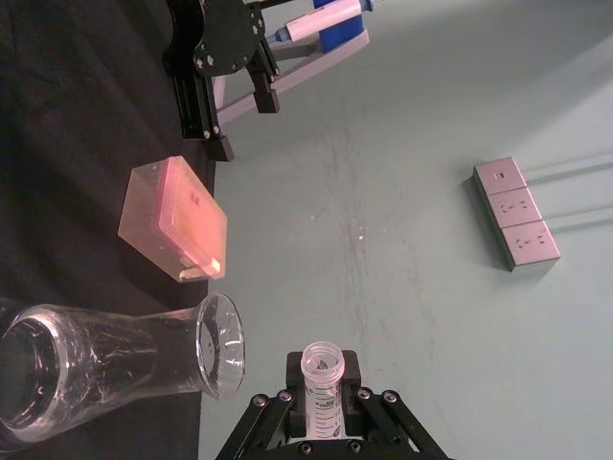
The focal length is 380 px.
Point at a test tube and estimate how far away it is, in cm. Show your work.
Location: (322, 363)
Edges: (306, 390), (340, 390)
Size in the image = 340 − 306 = 34 px
Actual size ≈ 1.3 cm
Depth = focal length × actual size ÷ size in the image = 380 × 1.3 ÷ 34 = 14.5 cm
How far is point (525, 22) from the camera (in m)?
1.05
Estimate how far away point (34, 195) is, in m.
0.26
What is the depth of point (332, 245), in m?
0.87
